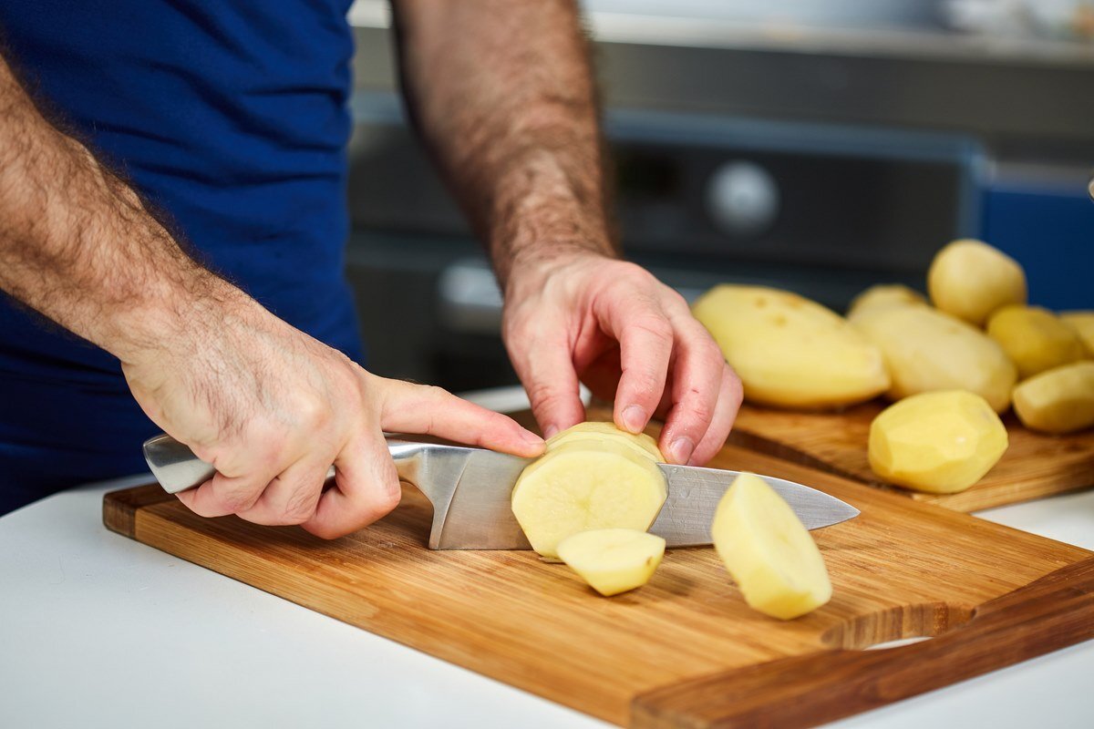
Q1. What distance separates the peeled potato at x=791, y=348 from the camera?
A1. 1050 millimeters.

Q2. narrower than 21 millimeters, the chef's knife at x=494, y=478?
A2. No.

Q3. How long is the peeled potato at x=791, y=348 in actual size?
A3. 112 millimeters.

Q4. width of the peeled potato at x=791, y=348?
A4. 60 millimeters.

